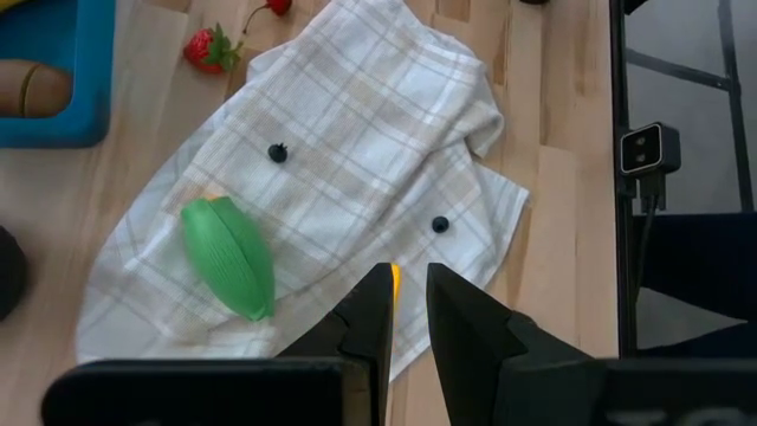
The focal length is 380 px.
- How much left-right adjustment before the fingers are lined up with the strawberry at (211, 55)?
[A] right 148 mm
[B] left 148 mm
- B
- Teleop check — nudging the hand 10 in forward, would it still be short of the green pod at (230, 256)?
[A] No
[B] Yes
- A
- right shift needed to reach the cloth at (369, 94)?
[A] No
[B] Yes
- A
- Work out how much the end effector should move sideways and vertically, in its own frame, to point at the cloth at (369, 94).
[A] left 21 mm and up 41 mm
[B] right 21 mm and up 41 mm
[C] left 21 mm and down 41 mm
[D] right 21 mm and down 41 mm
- A
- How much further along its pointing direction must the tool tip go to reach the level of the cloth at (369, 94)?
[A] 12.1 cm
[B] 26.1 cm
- B
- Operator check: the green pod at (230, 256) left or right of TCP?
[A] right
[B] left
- B
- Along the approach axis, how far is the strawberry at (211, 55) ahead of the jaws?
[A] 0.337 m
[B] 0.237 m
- B
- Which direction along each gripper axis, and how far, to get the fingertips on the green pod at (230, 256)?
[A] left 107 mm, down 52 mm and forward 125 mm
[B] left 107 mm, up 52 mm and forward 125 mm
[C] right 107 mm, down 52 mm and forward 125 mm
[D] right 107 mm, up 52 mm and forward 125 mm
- A
